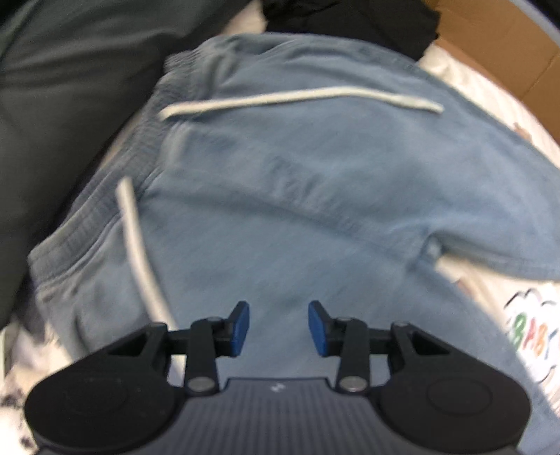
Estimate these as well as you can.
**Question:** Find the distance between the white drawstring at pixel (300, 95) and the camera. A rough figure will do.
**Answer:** 24 centimeters

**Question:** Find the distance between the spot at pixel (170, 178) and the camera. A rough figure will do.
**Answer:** 22 centimeters

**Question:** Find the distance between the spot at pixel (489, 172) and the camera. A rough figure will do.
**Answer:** 24 centimeters

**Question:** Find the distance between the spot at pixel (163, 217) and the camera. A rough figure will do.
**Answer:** 22 centimeters

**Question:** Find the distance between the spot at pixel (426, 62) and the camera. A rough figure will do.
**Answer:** 28 centimeters

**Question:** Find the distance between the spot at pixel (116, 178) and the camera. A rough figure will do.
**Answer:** 21 centimeters

